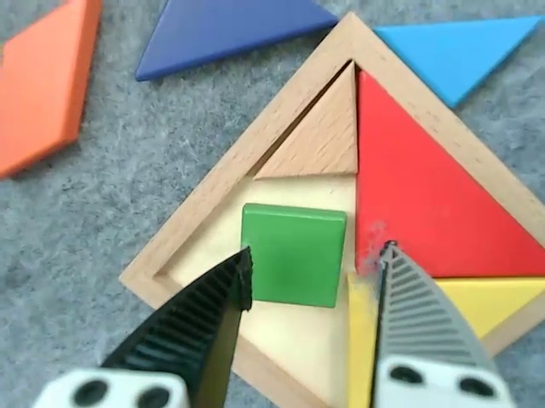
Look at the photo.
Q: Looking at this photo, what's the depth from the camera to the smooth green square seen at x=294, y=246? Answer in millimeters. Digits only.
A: 131
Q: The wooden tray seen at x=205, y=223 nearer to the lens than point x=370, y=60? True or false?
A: False.
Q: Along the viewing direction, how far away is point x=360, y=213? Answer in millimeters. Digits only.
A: 127
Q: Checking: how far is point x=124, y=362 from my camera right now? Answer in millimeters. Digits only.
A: 81
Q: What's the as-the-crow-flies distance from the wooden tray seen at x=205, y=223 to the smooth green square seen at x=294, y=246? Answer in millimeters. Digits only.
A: 32
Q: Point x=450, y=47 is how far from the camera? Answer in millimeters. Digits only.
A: 113
